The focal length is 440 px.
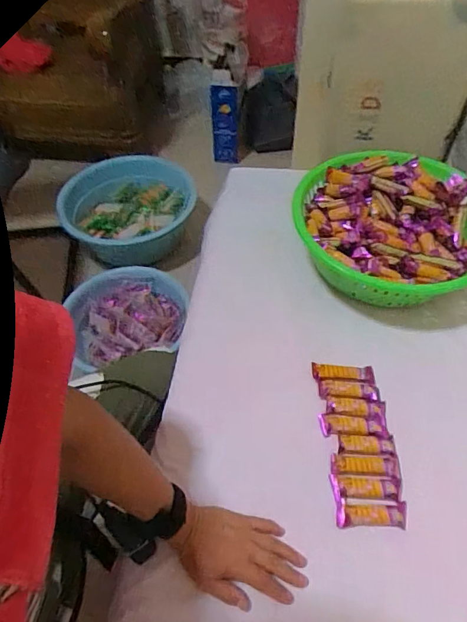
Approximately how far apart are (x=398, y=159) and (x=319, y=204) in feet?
0.588

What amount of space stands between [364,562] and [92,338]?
2.855 feet

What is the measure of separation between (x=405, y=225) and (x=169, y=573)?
666mm

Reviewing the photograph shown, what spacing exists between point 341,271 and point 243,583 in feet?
1.444

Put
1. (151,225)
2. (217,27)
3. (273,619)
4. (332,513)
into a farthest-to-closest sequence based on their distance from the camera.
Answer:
(217,27) > (151,225) > (332,513) > (273,619)

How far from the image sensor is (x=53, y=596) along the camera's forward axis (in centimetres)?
51.0

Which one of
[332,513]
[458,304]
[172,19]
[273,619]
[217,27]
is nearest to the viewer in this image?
[273,619]

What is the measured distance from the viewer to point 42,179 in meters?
1.879

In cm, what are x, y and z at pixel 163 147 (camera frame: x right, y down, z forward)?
(-32.7, -76.0, 206.1)

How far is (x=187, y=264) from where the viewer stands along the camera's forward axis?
57.07 inches

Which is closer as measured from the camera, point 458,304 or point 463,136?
point 458,304

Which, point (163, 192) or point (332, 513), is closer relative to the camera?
point (332, 513)

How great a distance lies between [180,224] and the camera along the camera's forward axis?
4.597 feet

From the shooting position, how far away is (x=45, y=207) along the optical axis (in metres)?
1.903

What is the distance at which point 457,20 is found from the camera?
1001 mm

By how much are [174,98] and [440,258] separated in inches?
60.02

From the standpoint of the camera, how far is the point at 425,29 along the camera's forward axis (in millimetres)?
1042

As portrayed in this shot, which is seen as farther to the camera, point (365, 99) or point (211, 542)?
point (365, 99)

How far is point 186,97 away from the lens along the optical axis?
1817mm

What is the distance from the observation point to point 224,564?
0.514 m

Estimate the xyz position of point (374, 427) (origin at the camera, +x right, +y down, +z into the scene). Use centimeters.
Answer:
(19.8, 16.3, 62.1)

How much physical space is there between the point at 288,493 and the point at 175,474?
0.155 metres

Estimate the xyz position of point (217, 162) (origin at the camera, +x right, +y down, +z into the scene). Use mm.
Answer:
(-71, -653, 1946)
